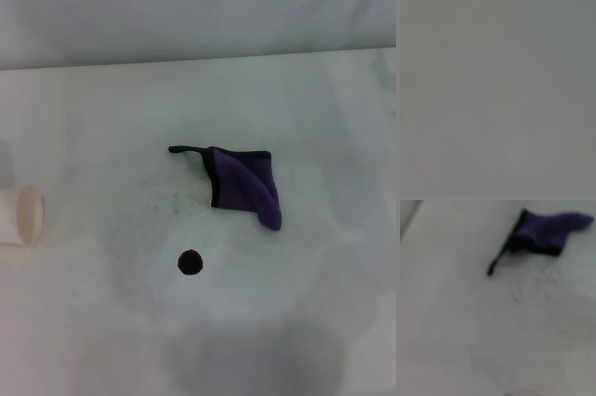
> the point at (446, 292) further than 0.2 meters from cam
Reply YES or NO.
YES
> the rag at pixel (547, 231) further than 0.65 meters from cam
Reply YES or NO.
NO
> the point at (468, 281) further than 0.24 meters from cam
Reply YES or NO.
YES
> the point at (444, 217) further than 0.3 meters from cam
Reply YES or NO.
YES
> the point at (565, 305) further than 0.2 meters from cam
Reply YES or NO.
YES
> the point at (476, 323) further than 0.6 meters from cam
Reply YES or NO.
NO
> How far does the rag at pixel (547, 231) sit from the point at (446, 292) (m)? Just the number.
0.193
